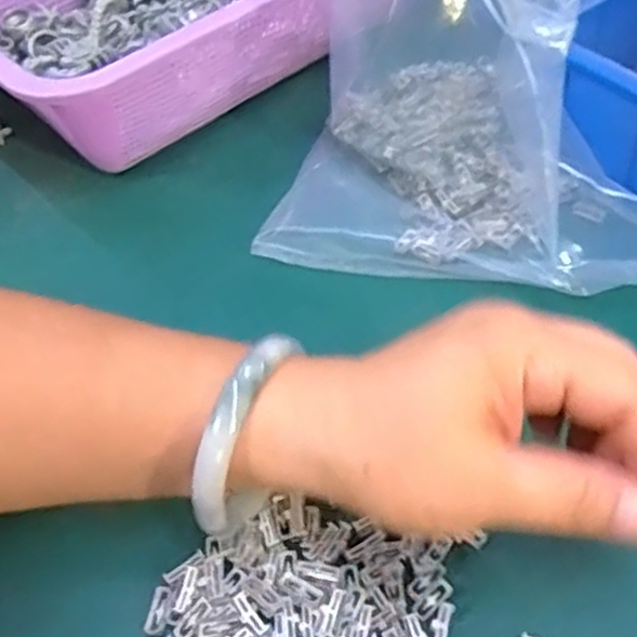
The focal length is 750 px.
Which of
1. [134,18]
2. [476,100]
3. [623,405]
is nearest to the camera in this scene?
[623,405]

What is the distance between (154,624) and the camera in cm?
26.7

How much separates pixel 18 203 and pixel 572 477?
0.333 metres

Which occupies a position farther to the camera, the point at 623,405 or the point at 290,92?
the point at 290,92

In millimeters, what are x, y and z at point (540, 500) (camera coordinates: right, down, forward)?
(63, 52, 215)

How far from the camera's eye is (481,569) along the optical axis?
0.276 metres

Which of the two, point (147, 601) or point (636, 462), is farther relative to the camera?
point (147, 601)

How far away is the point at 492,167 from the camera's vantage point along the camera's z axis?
38.6 cm

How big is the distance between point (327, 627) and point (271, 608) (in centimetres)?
2.0

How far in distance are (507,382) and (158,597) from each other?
150mm

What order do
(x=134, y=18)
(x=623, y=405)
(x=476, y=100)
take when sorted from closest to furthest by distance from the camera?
(x=623, y=405) < (x=476, y=100) < (x=134, y=18)

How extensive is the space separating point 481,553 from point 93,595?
14.5 cm

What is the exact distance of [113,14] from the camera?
1.510 feet

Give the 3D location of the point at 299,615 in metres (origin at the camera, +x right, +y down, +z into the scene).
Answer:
(-0.007, 0.104, 0.265)

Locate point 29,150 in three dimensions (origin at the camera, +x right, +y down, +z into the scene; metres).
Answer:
(-0.173, -0.100, 0.445)

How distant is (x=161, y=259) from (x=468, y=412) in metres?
0.229

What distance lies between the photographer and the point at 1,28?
0.478 m

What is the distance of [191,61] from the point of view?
37.9 cm

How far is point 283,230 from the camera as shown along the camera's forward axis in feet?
1.234

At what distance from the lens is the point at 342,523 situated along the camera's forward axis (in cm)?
28.5

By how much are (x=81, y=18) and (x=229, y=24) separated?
15.7 cm

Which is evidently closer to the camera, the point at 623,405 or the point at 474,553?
the point at 623,405

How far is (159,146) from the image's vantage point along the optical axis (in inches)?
16.79
